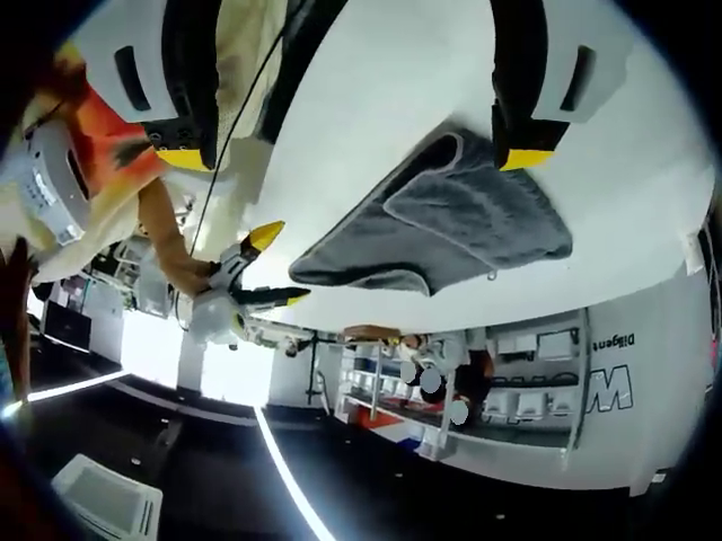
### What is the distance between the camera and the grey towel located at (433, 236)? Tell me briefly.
Maybe 35.1 cm.

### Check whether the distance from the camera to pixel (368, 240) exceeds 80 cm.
No.

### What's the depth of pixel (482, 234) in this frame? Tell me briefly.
About 31.6 cm from the camera.

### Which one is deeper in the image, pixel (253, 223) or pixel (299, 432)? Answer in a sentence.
That's pixel (299, 432).

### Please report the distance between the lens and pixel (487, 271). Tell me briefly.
Maybe 45.0 cm.

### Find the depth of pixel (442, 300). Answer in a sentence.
It's roughly 71.2 cm from the lens.

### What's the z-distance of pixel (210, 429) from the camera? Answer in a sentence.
Its depth is about 318.5 cm.

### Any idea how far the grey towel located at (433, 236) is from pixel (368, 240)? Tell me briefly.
roughly 10.8 cm

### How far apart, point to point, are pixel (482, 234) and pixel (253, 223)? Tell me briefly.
Roughly 37.2 cm.

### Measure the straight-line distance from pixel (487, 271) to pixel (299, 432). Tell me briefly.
Roughly 529.4 cm in a straight line.

